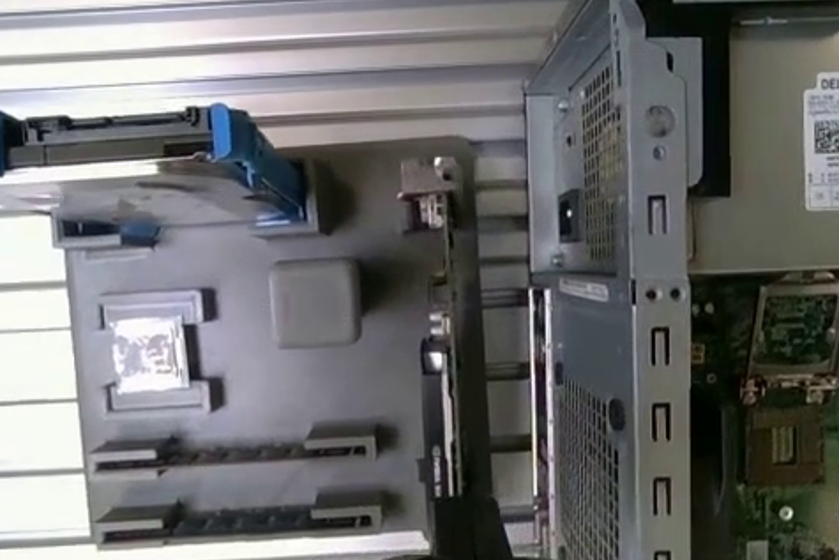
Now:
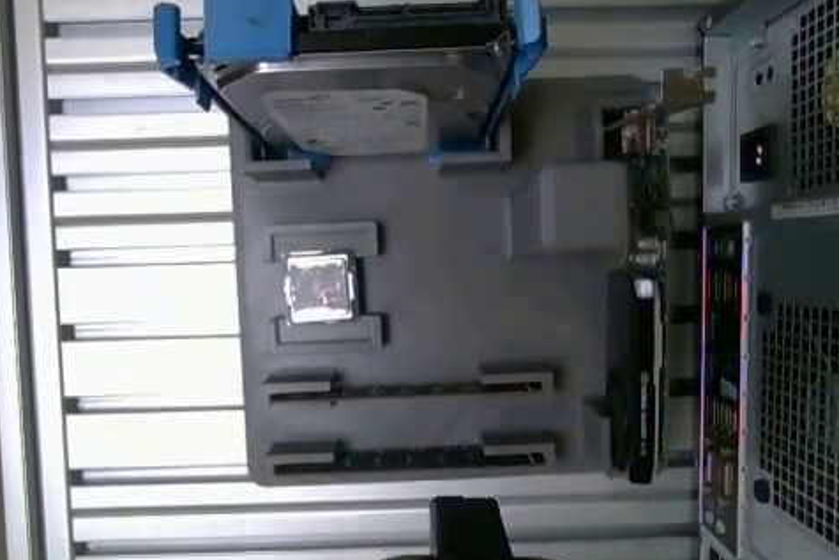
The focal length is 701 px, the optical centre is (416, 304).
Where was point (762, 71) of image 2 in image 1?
[570, 134]
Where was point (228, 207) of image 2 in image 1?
[62, 276]
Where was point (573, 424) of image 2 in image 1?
[404, 484]
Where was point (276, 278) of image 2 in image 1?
[106, 346]
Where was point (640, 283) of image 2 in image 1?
[433, 355]
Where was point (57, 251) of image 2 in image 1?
out of view
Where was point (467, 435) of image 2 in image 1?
[303, 496]
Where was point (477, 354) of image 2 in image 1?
[311, 416]
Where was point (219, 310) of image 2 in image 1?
[62, 375]
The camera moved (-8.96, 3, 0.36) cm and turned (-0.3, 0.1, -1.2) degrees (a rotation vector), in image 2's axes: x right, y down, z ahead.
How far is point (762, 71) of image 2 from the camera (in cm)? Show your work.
In image 1: (570, 134)
Lens distortion: small
Without the rotation = (570, 134) rotated by (0.3, -0.1, 1.2) degrees = (572, 133)
Shift in x = 572 - 762 = -190 px
Pixels from centre = 572 - 416 = 156 px
Depth = (focal length × move right - pixels from centre × move ahead) / shift = (701 × (-8.96) - 156 × 0.36) / (-190) = (-6280.96 - 56.16) / (-190) = -6337.12 / (-190) = 33.4 cm
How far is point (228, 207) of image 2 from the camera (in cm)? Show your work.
In image 1: (62, 276)
Lens distortion: small
Without the rotation = (62, 276) rotated by (0.3, -0.1, 1.2) degrees = (61, 265)
Shift in x = 61 - 228 = -167 px
Pixels from centre = 61 - 416 = -355 px
Depth = (focal length × move right - pixels from centre × move ahead) / shift = (701 × (-8.96) - (-355) × 0.36) / (-167) = (-6280.96 - (-127.8)) / (-167) = -6153.16 / (-167) = 36.8 cm
